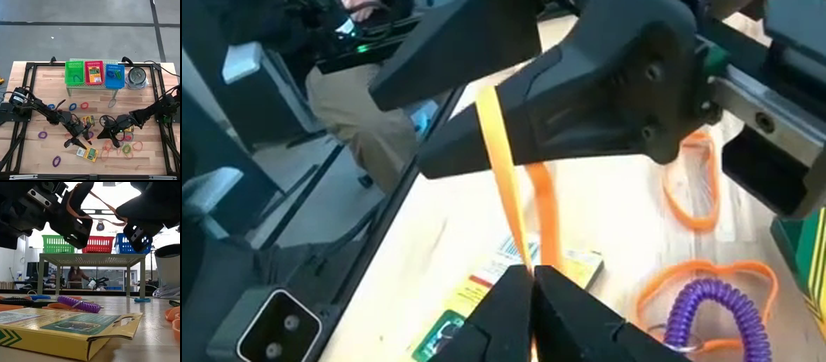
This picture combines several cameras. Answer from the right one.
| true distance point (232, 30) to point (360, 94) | 42.4 centimeters |
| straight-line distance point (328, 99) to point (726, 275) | 106.6 centimeters |
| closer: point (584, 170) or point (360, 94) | point (584, 170) |
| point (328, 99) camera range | 110.9 centimeters |
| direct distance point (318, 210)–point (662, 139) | 195.1 centimeters |
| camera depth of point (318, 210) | 190.1 centimeters |
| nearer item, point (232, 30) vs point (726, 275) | point (726, 275) |
